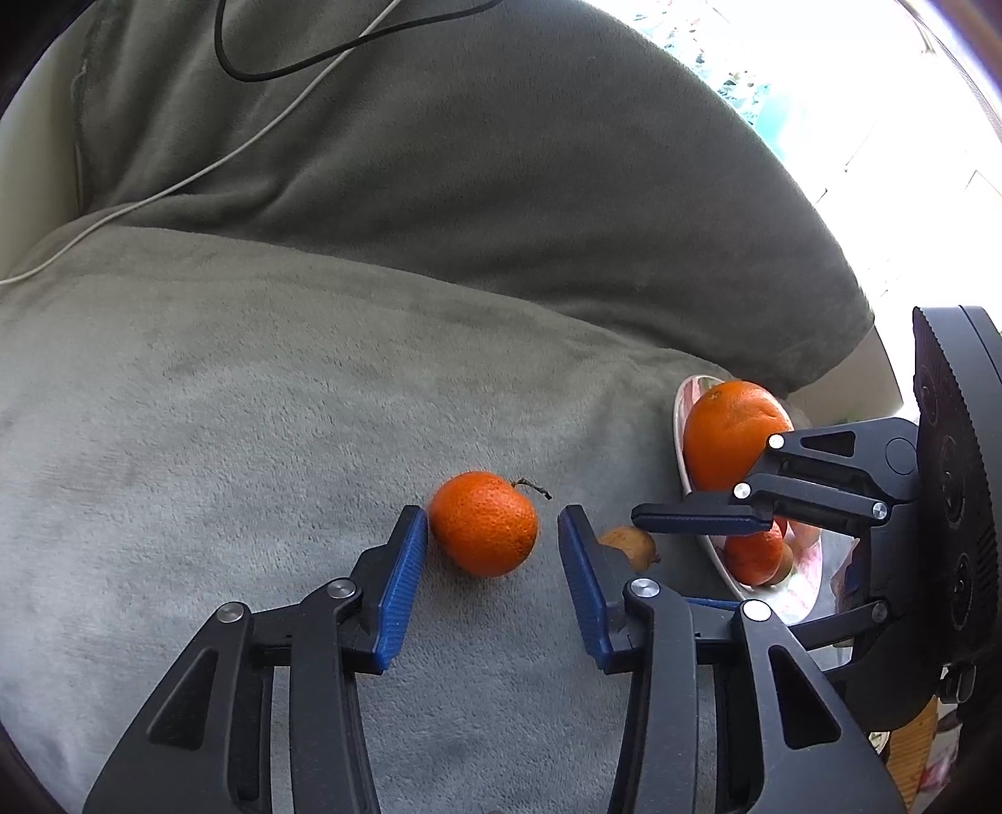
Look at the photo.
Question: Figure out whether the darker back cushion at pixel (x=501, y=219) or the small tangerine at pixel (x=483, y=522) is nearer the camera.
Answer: The small tangerine.

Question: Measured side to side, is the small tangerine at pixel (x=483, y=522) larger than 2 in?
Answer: No.

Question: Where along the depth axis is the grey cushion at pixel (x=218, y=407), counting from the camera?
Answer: Roughly 11.7 cm.

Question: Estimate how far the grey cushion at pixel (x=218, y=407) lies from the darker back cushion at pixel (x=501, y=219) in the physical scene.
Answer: Roughly 19.2 cm.

